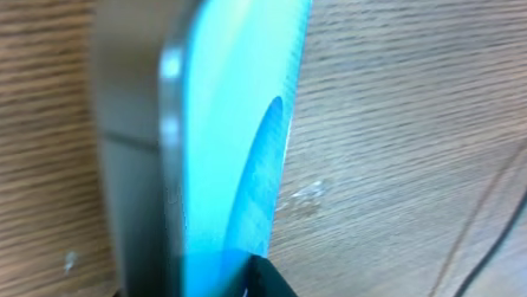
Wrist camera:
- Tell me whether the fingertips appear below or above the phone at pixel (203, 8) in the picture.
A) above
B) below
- B
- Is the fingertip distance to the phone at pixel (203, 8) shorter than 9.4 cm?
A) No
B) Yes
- B
